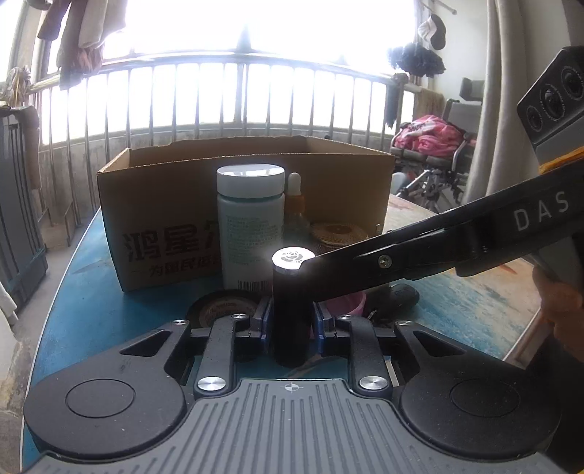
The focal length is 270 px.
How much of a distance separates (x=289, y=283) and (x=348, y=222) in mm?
214

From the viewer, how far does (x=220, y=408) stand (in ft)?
0.171

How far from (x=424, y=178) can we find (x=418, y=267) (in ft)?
3.639

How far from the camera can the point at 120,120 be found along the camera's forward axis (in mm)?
1312

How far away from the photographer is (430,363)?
0.208ft

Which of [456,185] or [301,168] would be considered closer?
[301,168]

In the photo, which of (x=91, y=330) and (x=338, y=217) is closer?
(x=91, y=330)

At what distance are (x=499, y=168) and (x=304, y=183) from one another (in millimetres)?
953

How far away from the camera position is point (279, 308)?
0.117 metres

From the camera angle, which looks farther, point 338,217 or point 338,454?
point 338,217

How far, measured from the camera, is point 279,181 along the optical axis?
19.3 cm

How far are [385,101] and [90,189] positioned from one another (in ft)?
6.862

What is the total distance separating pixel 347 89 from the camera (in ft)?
5.089

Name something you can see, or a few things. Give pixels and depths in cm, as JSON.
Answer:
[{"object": "upright black tube", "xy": [291, 302], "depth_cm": 11.4}, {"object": "cardboard box", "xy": [164, 204], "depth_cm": 20.7}, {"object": "tabletop", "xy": [84, 310], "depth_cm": 17.9}]

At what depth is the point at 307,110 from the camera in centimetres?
156.4

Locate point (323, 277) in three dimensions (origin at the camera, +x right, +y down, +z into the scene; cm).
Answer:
(1.2, 1.5, 10.9)

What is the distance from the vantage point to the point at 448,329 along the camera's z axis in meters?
0.190

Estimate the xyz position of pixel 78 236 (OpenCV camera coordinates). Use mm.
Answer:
(-1306, -19, 1257)
